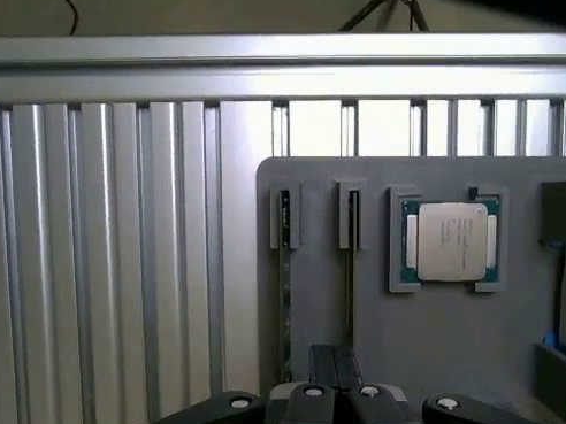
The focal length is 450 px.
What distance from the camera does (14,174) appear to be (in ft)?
0.893

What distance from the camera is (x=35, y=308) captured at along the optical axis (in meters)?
0.273

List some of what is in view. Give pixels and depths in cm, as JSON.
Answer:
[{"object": "silver processor chip", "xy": [450, 241], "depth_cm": 24.1}]

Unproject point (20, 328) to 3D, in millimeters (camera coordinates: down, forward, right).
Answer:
(71, 276, -161)

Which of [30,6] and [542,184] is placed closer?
[542,184]

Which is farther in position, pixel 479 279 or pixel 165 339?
pixel 165 339

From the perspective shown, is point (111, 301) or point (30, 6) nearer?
point (111, 301)

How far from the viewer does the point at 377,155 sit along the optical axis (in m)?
0.264

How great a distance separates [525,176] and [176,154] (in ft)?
0.659

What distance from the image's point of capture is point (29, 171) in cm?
27.2

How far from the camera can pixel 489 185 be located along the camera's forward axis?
0.245 metres

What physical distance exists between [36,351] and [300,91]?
22.3 centimetres

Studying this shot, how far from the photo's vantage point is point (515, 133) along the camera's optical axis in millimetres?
262

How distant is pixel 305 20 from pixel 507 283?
35.09 inches

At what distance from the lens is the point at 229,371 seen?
0.265 metres

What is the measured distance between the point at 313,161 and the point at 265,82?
55 mm

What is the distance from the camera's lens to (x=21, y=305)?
27.5 cm

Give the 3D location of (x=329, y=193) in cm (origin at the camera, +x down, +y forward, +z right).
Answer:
(-1.0, 25.8, 2.7)
